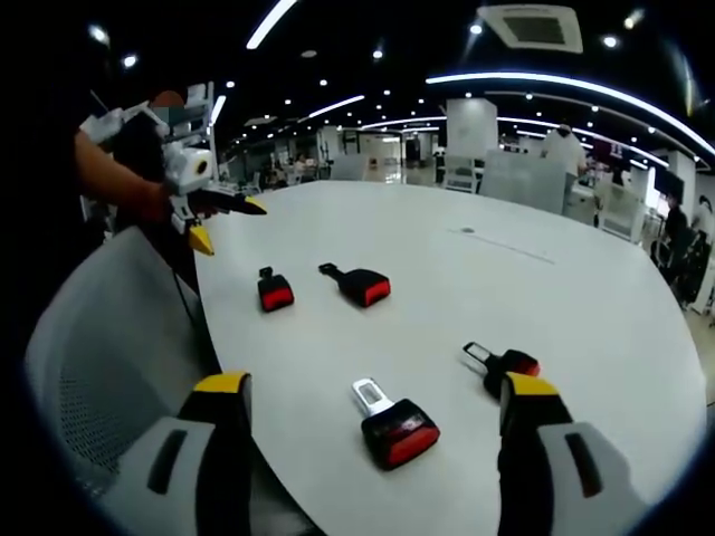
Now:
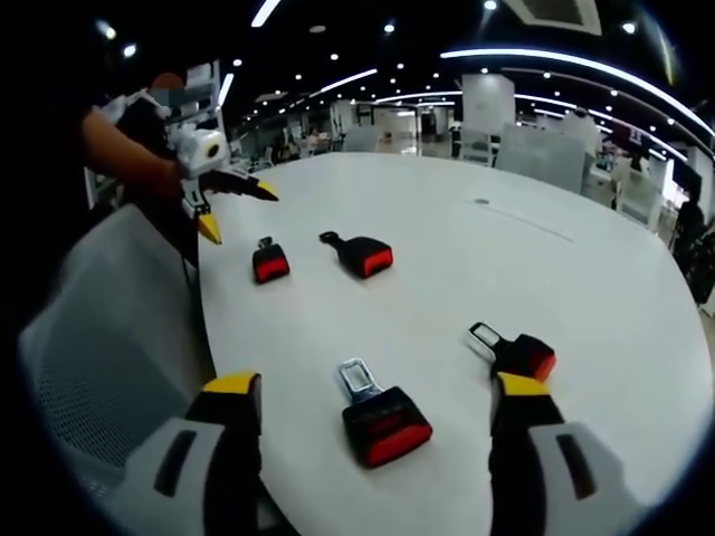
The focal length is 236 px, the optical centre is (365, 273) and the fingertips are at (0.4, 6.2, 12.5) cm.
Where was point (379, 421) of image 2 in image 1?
[393, 428]
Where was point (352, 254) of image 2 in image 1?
[352, 284]
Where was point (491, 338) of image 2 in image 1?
[482, 355]
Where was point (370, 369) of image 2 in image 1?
[379, 386]
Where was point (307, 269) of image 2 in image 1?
[310, 299]
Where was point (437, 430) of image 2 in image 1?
[442, 434]
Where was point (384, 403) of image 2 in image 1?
[396, 413]
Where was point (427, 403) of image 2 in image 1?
[432, 411]
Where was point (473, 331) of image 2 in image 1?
[466, 349]
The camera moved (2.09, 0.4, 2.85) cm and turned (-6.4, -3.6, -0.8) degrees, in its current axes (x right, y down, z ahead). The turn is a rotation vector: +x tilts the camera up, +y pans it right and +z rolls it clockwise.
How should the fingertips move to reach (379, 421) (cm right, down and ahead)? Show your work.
In image 1: (393, 428)
Lens distortion: too large to triangulate
Estimated depth ≈ 12.7 cm
Right of the camera ≈ 0.9 cm
Down from the camera ≈ 9.2 cm
From the fingertips = (right, down, depth) - fingertips = (0.9, 9.2, 12.7) - (0.4, 6.2, 12.5) = (0.5, 3.0, 0.2) cm
Between the fingers? no
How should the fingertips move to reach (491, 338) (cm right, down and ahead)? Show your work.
In image 1: (482, 355)
Lens distortion: too large to triangulate
Estimated depth ≈ 18.9 cm
Right of the camera ≈ 11.5 cm
Down from the camera ≈ 6.0 cm
From the fingertips = (right, down, depth) - fingertips = (11.5, 6.0, 18.9) - (0.4, 6.2, 12.5) = (11.1, -0.2, 6.4) cm
Between the fingers? no
